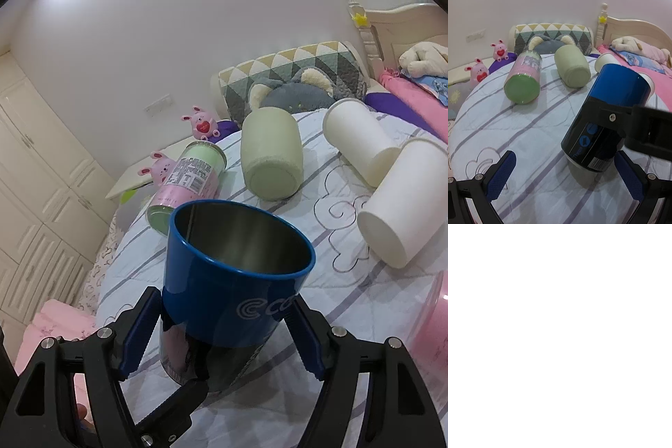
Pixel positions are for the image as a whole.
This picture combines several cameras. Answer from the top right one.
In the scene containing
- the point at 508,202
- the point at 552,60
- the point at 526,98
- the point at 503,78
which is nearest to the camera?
the point at 508,202

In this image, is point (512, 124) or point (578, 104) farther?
point (578, 104)

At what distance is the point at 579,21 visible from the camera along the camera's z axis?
885 mm

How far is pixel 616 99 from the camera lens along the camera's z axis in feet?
0.315

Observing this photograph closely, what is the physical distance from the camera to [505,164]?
3.34 inches

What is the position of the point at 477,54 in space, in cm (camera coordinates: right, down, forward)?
(-90.6, -63.6, 97.1)

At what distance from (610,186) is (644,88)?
0.121m

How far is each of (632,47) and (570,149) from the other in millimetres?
1198

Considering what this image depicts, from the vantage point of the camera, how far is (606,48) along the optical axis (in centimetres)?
104.5

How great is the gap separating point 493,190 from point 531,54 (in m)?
0.252

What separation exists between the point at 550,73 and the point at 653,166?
0.996 feet

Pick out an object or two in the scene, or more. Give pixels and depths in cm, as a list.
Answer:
- grey plush animal [548, 45]: 76.3 cm

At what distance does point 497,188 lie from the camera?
0.066 meters

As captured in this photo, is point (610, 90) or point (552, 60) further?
point (552, 60)

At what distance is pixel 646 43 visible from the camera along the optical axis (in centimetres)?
100.2

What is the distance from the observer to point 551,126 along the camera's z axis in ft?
0.595

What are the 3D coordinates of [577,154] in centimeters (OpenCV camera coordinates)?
(1.6, 4.0, 10.7)

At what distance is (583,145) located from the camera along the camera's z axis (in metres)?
0.105
